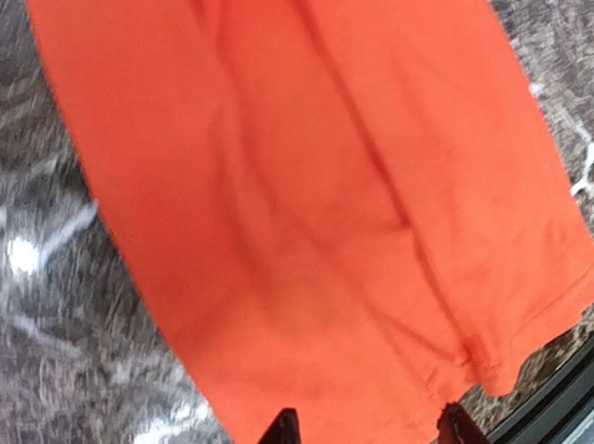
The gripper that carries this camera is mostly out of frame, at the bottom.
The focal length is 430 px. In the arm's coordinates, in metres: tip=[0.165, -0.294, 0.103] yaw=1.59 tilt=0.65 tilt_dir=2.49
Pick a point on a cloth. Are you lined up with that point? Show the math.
Cloth: pixel (329, 183)
Where the gripper would land, going straight down: (285, 345)
Gap right in the image ≈ 0.021 m
Gap up in the image ≈ 0.067 m
Image right, in the arm's axes = (cos(yaw), sin(yaw)) = (cos(1.59), sin(1.59)) = (-0.019, 1.000)
Image up, in the arm's axes = (-sin(yaw), cos(yaw)) = (-1.000, -0.019)
Move = gap right · image right + gap up · image up = 0.021 · (-0.019, 1.000) + 0.067 · (-1.000, -0.019) = (-0.067, 0.020) m
Goal = tip + move = (0.165, -0.294) + (-0.067, 0.020) = (0.098, -0.274) m
Length of the move = √((-0.067)² + 0.020²) = 0.070 m
Lined up (within 0.02 m)? 0.070 ≥ 0.02, so no
